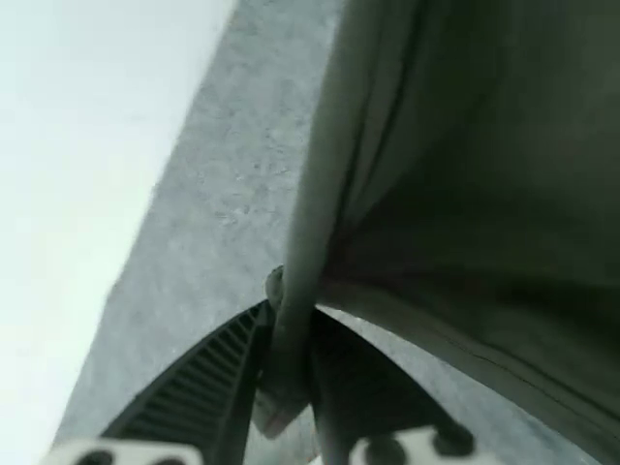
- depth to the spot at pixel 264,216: 0.299 meters
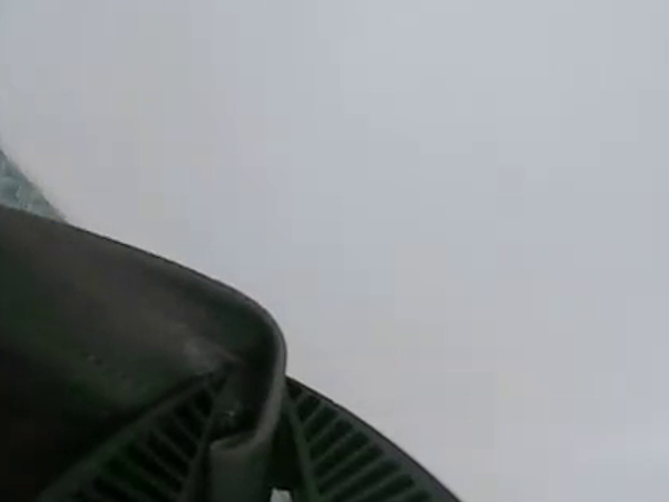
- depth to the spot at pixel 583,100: 0.309 meters
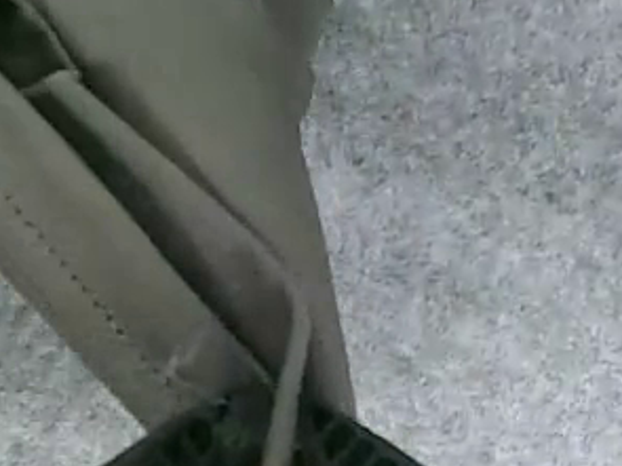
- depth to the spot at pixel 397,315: 0.266 meters
